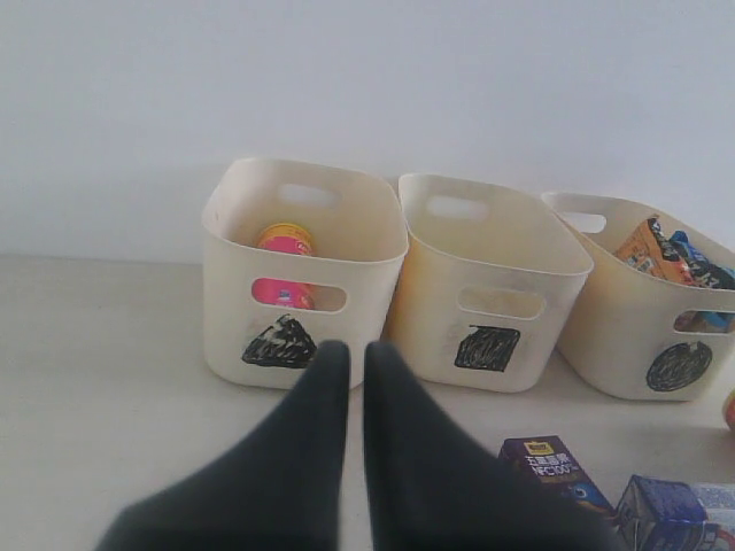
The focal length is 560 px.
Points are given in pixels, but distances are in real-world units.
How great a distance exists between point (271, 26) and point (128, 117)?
6.92 inches

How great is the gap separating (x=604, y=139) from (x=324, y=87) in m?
0.35

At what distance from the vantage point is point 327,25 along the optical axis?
57.2 centimetres

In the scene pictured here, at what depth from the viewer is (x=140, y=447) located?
420 mm

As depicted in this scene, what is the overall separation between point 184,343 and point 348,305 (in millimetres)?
182

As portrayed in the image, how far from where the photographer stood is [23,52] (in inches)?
21.49

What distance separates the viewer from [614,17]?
61.0 cm

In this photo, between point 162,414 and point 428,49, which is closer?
point 162,414

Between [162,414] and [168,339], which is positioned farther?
[168,339]

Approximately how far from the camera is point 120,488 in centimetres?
38.5

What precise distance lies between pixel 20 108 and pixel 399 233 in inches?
15.67

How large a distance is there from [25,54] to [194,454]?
412mm

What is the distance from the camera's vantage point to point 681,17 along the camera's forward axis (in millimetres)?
622

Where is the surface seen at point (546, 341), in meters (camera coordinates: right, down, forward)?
(0.165, 0.083, 0.515)

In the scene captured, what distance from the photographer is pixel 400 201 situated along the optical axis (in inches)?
23.06

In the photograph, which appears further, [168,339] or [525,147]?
[525,147]

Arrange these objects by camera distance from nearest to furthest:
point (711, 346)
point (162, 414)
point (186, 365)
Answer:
point (162, 414) → point (186, 365) → point (711, 346)

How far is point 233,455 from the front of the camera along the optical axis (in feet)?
0.24

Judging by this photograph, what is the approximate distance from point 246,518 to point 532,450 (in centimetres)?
40.7

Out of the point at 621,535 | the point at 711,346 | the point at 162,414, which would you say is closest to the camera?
the point at 621,535

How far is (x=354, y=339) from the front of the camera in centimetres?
47.9

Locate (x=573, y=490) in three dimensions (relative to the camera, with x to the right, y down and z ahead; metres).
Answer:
(0.143, 0.165, 0.391)

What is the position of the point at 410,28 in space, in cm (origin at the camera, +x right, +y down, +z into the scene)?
(4.8, -22.9, 58.5)
